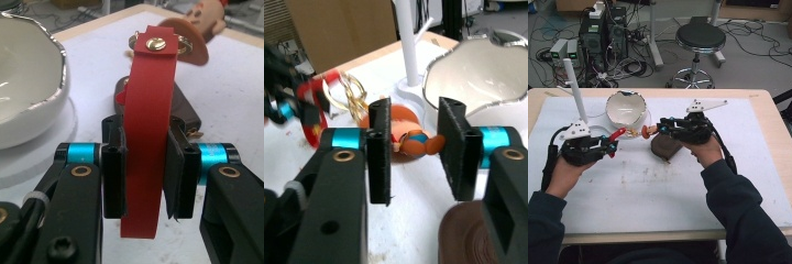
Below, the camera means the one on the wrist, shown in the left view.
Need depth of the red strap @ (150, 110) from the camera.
It's roughly 8.4 cm from the lens.
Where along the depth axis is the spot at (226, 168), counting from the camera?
It's roughly 7.3 cm from the lens.
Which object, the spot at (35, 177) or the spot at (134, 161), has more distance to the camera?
The spot at (35, 177) is further away.
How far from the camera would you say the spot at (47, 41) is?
About 22.8 cm.
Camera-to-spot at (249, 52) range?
Roughly 50.7 cm from the viewpoint.
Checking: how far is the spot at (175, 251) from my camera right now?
About 18.8 cm from the camera.
